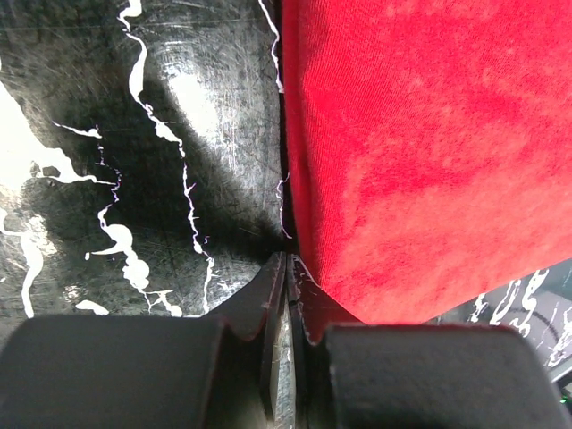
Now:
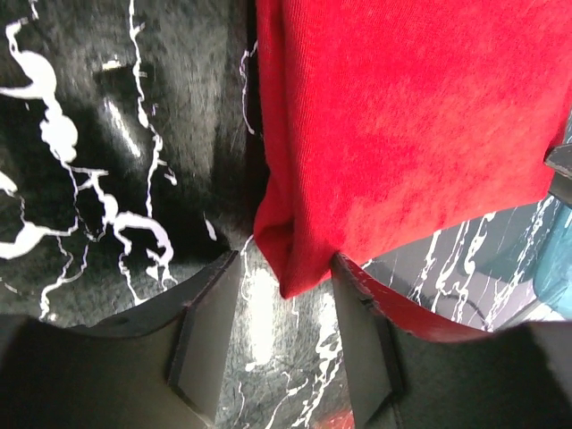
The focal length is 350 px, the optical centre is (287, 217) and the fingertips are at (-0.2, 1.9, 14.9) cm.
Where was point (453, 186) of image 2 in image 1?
[494, 257]
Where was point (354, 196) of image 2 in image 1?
[386, 290]
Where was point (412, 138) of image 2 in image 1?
[445, 228]
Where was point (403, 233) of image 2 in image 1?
[440, 307]
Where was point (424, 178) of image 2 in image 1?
[461, 256]
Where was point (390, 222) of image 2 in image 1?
[424, 302]
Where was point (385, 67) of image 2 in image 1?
[411, 183]
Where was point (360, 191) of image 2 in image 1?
[392, 285]
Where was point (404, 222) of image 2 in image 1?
[440, 298]
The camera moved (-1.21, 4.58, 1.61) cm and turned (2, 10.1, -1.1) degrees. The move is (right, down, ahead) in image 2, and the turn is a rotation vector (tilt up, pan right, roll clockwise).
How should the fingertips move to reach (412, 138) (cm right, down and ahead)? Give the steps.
In image 1: (445, 228)
Lens distortion: small
Without the rotation = (445, 228) rotated by (-2, -10.1, 1.1) degrees = (375, 242)
Parallax in y = 242 - 138 = 104 px
Pixels from centre = 242 - 217 = 25 px
Depth = (focal length * move down - pixels from centre * move ahead) / parallax = (350 * 4.58 - 25 * 1.61) / 104 = (1603 - 40.25) / 104 = 1562.75 / 104 = 15.0 cm
Right of the camera = (x - centre x) * depth / focal length = (412 - 287) * 15.0 / 350 = 5.4 cm
Down from the camera = (y - centre y) * depth / focal length = (138 - 217) * 15.0 / 350 = -3.4 cm
Offset = (right, down, depth) - fingertips = (5.4, -3.4, 15.0) - (-0.2, 1.9, 14.9) = (5.6, -5.3, 0.1) cm
Between the fingers? no
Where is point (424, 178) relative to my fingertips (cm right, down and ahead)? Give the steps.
In image 1: (461, 256)
Lens distortion: small
Without the rotation = (461, 256) rotated by (-2, -10.1, 1.1) degrees = (389, 268)
Parallax in y = 268 - 178 = 90 px
Pixels from centre = 268 - 217 = 51 px
Depth = (focal length * move down - pixels from centre * move ahead) / parallax = (350 * 4.58 - 51 * 1.61) / 90 = (1603 - 82.11) / 90 = 1520.89 / 90 = 16.9 cm
Right of the camera = (x - centre x) * depth / focal length = (424 - 287) * 16.9 / 350 = 6.6 cm
Down from the camera = (y - centre y) * depth / focal length = (178 - 217) * 16.9 / 350 = -1.9 cm
Offset = (right, down, depth) - fingertips = (6.6, -1.9, 16.9) - (-0.2, 1.9, 14.9) = (6.8, -3.8, 2.0) cm
Between the fingers? no
